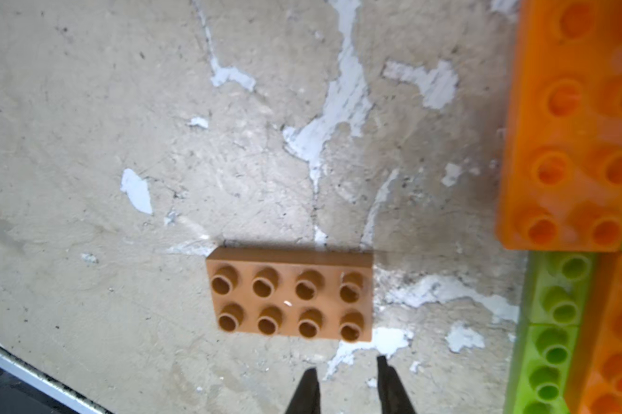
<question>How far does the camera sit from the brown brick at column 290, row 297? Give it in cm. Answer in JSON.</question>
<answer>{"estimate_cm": 12.1}</answer>
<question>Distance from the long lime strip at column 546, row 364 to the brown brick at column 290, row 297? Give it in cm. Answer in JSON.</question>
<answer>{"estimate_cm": 9.5}</answer>
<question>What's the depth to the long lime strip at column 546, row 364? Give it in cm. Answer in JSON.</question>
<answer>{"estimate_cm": 11.2}</answer>
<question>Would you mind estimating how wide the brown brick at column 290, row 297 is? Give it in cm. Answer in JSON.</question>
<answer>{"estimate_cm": 3.3}</answer>
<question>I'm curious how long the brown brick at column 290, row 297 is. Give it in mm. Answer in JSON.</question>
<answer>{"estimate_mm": 62}</answer>
